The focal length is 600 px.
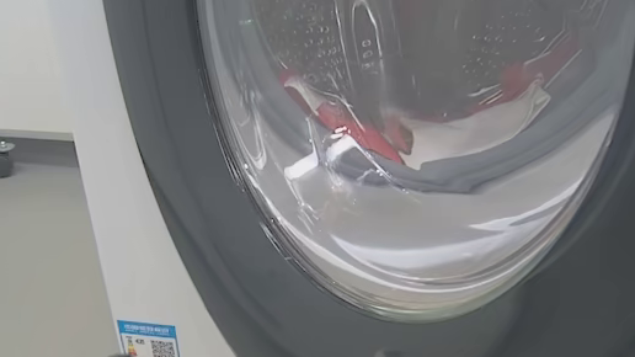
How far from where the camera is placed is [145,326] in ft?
2.038

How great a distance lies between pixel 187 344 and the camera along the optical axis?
0.622 metres

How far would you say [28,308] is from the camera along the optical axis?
29.37 inches

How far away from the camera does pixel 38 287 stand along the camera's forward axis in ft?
2.583
